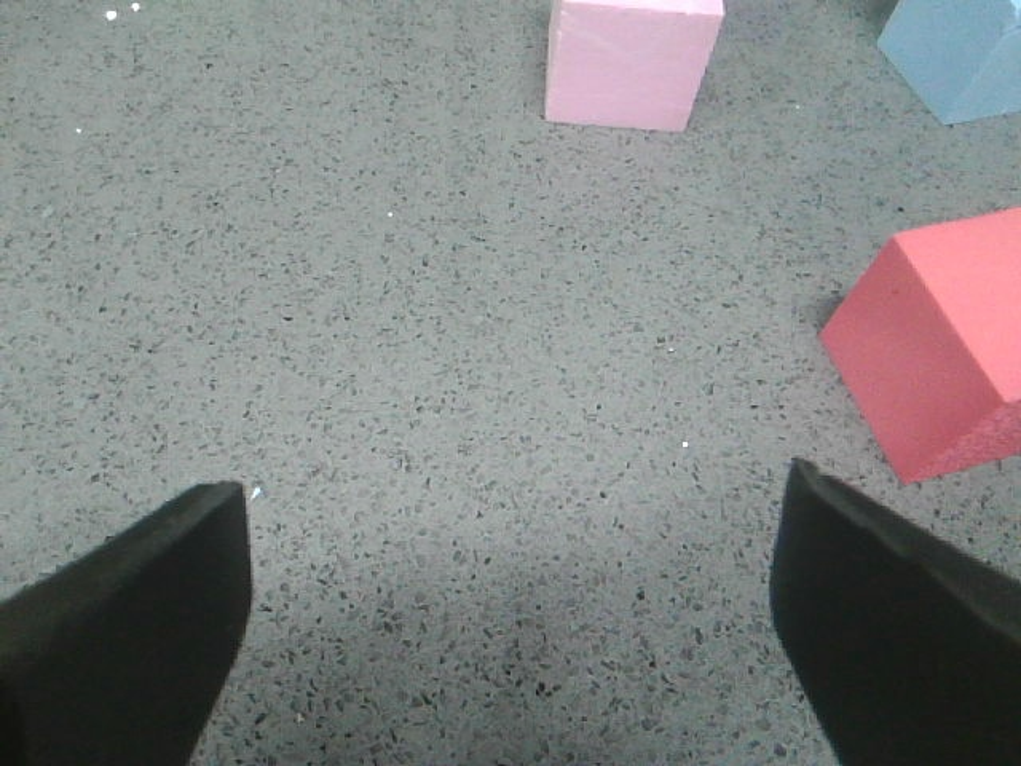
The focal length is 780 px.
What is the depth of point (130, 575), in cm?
7.5
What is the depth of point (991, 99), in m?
0.36
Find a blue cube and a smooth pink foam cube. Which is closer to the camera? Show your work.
Blue cube: pixel (954, 48), depth ≈ 34.8 cm
Smooth pink foam cube: pixel (922, 339), depth ≈ 24.1 cm
Comparison: 24.1 < 34.8
Closer: smooth pink foam cube
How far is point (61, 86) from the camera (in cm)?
33.7
